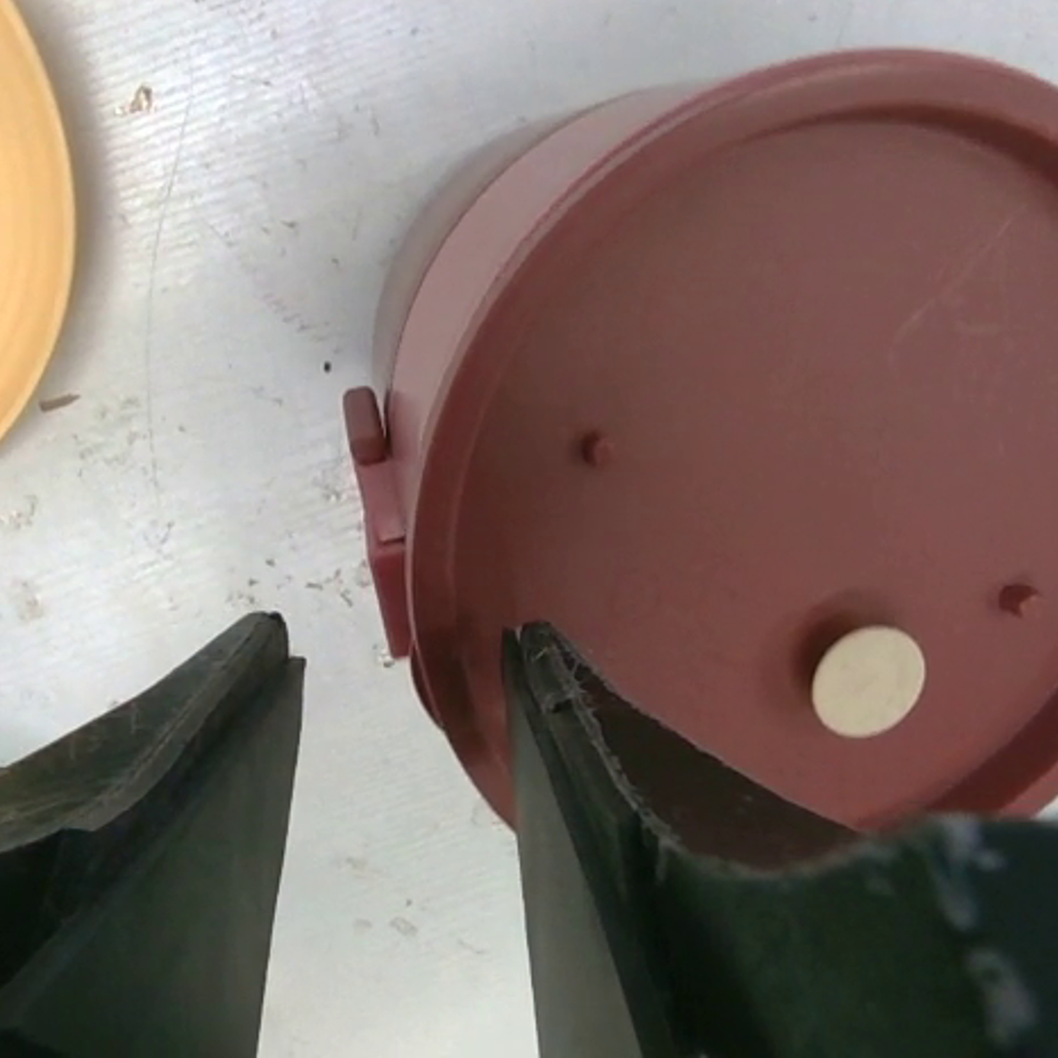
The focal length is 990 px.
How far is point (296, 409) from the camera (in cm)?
31.5
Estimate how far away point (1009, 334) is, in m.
0.16
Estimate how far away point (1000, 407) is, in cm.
16.6
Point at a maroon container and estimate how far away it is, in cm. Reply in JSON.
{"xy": [825, 387], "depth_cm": 16.1}
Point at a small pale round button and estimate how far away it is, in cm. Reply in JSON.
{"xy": [870, 670], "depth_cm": 17.1}
